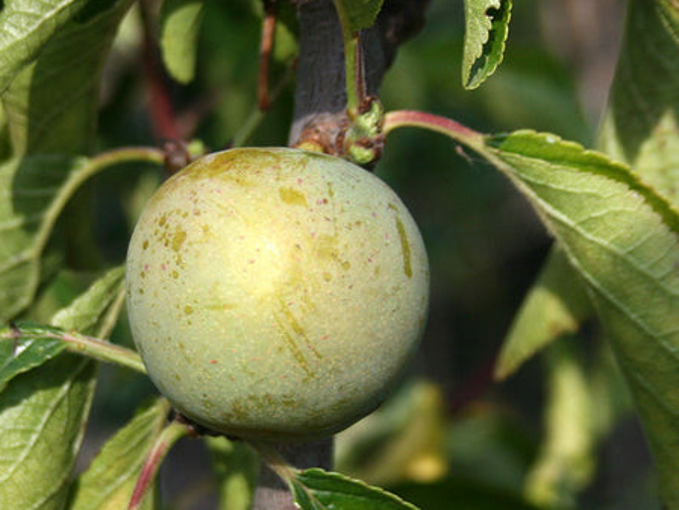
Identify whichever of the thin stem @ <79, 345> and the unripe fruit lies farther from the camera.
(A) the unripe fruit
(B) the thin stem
B
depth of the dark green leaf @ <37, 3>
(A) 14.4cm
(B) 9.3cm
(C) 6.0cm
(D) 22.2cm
D
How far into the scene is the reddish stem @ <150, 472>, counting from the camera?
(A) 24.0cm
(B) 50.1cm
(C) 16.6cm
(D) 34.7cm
A
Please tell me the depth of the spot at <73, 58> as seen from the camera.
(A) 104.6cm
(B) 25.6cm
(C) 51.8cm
B
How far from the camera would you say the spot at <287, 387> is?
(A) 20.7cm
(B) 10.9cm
A
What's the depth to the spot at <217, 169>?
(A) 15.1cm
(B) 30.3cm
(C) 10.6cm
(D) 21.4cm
D
